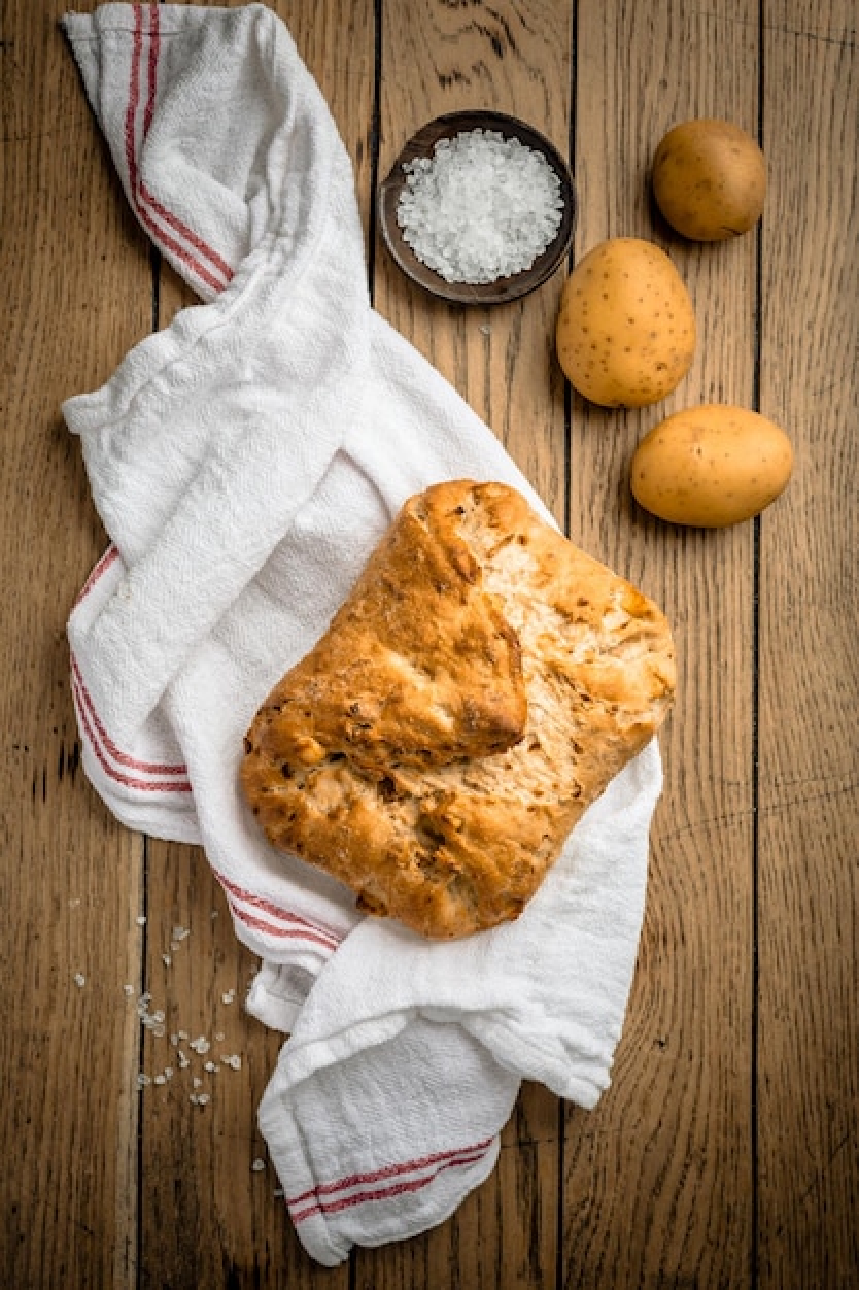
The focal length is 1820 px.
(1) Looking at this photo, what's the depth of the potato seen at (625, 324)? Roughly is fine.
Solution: 84 cm
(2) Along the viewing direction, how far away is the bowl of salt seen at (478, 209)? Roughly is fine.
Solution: 86 cm
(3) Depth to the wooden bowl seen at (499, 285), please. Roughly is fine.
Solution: 87 cm
